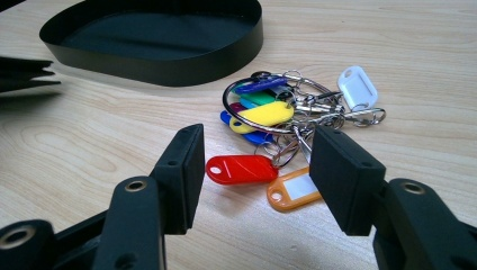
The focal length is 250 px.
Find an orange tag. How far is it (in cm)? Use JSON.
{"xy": [291, 191], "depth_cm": 14.6}
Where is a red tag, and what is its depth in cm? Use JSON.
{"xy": [232, 170], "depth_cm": 14.5}
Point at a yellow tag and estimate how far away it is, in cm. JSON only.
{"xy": [272, 114], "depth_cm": 17.7}
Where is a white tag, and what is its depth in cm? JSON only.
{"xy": [354, 84], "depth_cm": 19.1}
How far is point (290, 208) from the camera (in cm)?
14.2
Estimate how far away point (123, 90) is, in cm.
24.6
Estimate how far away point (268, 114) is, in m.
0.18
